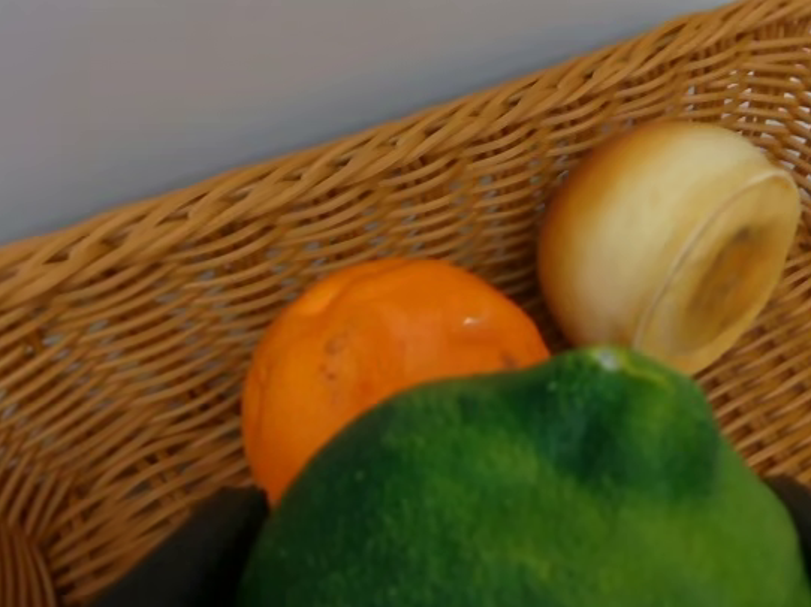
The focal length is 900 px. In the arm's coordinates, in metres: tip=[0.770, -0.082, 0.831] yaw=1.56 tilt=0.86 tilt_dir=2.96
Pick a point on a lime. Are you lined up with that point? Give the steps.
Lime: pixel (533, 525)
Spot straight below the gripper: (505, 511)
Gap right in the image: about -0.008 m, ignoring height (the point only appears right of the landing spot because of the viewpoint)
Gap up in the image: about -0.010 m
Image right, in the arm's axes = (cos(yaw), sin(yaw)) = (cos(1.56), sin(1.56)) = (0.011, 1.000)
Image up, in the arm's axes = (-sin(yaw), cos(yaw)) = (-1.000, 0.011)
Move = gap right * image right + gap up * image up = -0.008 * (0.011, 1.000) + (-0.010) * (-1.000, 0.011) = (0.010, -0.008) m
Target = tip + move = (0.770, -0.082) + (0.010, -0.008) = (0.780, -0.090) m
Distance to move = sqrt(0.010^2 + (-0.008)^2) = 0.013 m
Lined up (within 0.02 m)? 0.013 < 0.02, so yes
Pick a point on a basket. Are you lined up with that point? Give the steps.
Basket: pixel (130, 301)
Spot straight below the gripper: (505, 511)
Gap right in the image: about -0.067 m
Gap up in the image: about 0.059 m
Image right, in the arm's axes = (cos(yaw), sin(yaw)) = (cos(1.56), sin(1.56)) = (0.011, 1.000)
Image up, in the arm's axes = (-sin(yaw), cos(yaw)) = (-1.000, 0.011)
Move = gap right * image right + gap up * image up = -0.067 * (0.011, 1.000) + 0.059 * (-1.000, 0.011) = (-0.060, -0.066) m
Target = tip + move = (0.770, -0.082) + (-0.060, -0.066) = (0.710, -0.148) m
Distance to move = sqrt((-0.060)^2 + (-0.066)^2) = 0.089 m
Lined up (within 0.02 m)? 0.089 >= 0.02, so no
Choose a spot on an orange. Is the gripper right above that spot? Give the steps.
Orange: pixel (376, 352)
Spot straight below the gripper: (505, 511)
Gap right in the image: about -0.013 m
Gap up in the image: about 0.044 m
Image right, in the arm's axes = (cos(yaw), sin(yaw)) = (cos(1.56), sin(1.56)) = (0.011, 1.000)
Image up, in the arm's axes = (-sin(yaw), cos(yaw)) = (-1.000, 0.011)
Move = gap right * image right + gap up * image up = -0.013 * (0.011, 1.000) + 0.044 * (-1.000, 0.011) = (-0.044, -0.013) m
Target = tip + move = (0.770, -0.082) + (-0.044, -0.013) = (0.726, -0.095) m
Distance to move = sqrt((-0.044)^2 + (-0.013)^2) = 0.046 m
Lined up (within 0.02 m)? 0.046 >= 0.02, so no
